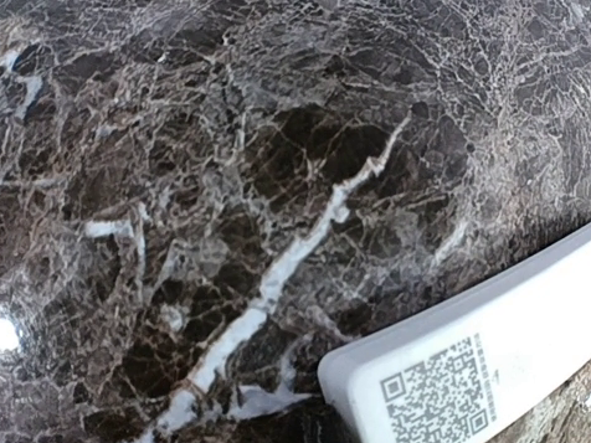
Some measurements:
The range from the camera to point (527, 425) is 119 mm.
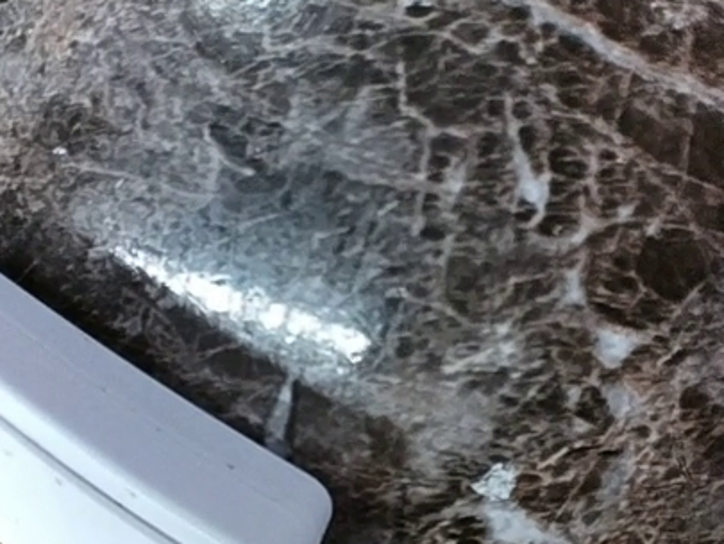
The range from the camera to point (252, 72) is 70 mm.
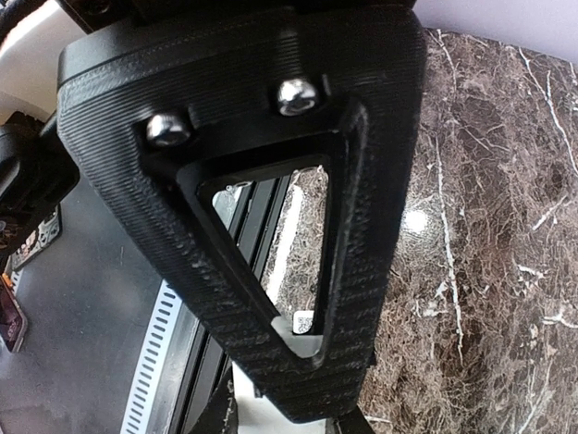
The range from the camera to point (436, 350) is 292 mm.
